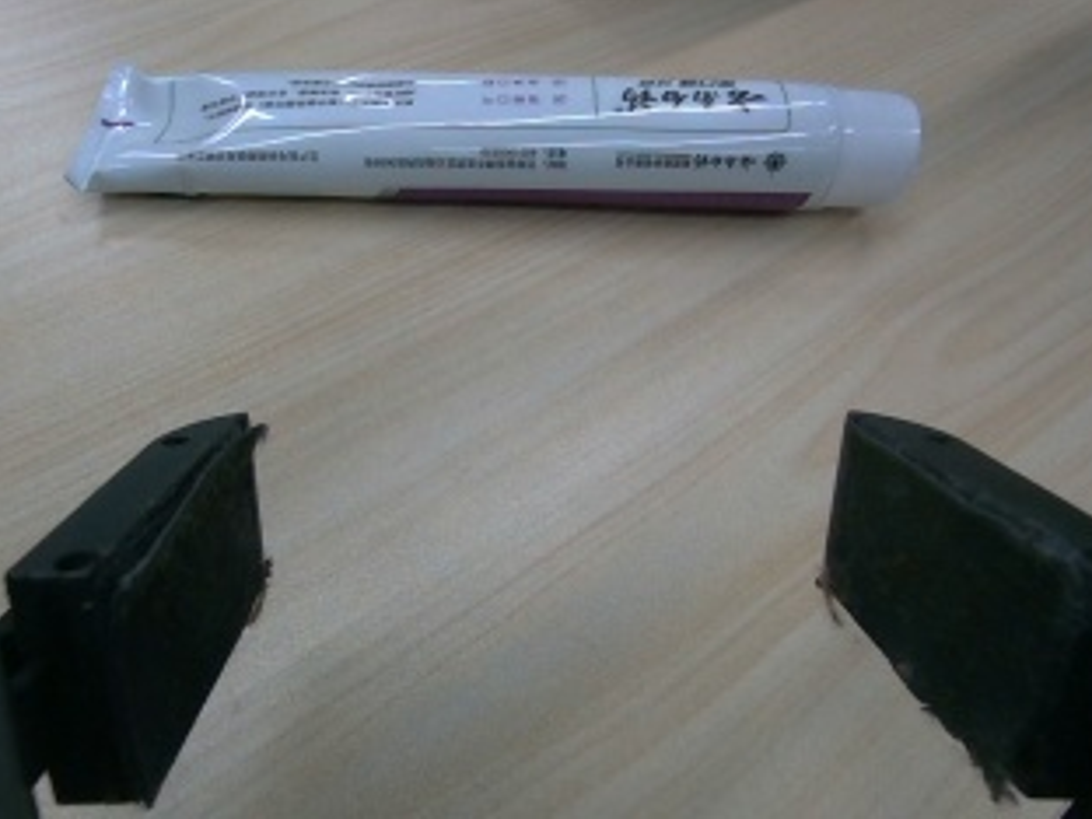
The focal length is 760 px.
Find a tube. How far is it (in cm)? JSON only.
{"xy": [481, 141], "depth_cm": 17.4}
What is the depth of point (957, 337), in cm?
17.8
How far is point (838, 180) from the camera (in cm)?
18.0
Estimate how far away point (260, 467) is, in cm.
14.3
